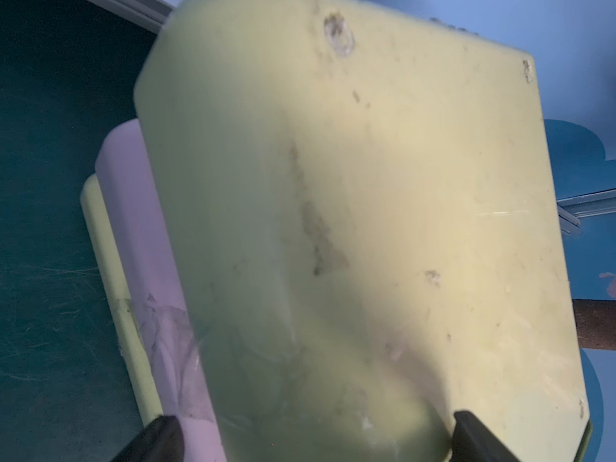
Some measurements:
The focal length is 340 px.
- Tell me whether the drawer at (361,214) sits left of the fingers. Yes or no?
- No
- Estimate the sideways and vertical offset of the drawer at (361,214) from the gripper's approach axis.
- It's 1.1 cm to the right and 5.0 cm up.
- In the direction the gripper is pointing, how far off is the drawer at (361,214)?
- Approximately 1 centimetre.
